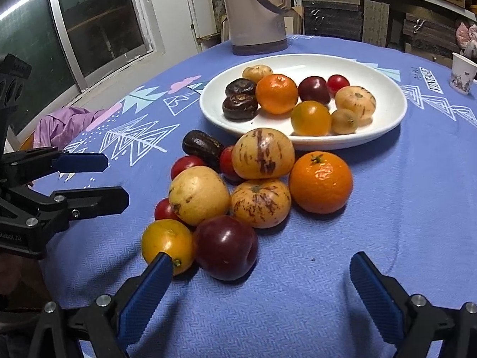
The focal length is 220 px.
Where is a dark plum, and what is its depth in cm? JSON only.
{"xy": [226, 247], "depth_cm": 11.4}
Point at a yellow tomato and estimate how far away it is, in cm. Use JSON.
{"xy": [166, 244], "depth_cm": 12.0}
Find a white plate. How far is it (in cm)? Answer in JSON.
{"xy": [378, 77], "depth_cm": 24.9}
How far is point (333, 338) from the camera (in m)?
0.100
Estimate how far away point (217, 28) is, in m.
1.353
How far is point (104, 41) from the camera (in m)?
0.845
